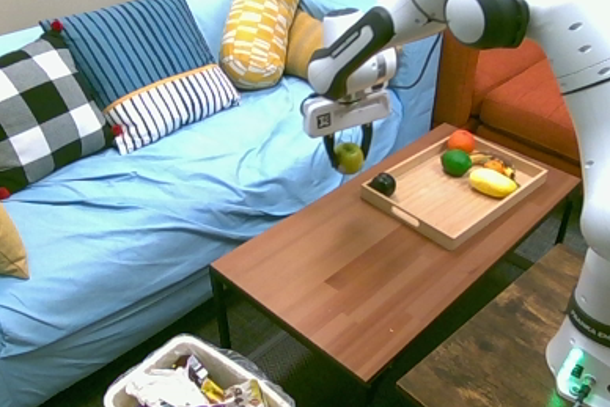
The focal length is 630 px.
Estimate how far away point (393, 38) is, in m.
1.010
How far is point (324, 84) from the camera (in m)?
1.139
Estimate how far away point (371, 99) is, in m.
1.342
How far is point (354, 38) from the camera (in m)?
1.052
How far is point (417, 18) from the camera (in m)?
0.981
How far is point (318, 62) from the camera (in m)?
1.136
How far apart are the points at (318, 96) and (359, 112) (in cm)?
10.2
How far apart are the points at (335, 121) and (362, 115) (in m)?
0.064
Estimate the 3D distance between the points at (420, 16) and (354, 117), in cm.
39.2
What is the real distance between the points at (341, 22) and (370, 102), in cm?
20.6
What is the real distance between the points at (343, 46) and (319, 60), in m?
0.070
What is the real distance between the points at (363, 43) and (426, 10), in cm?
12.5
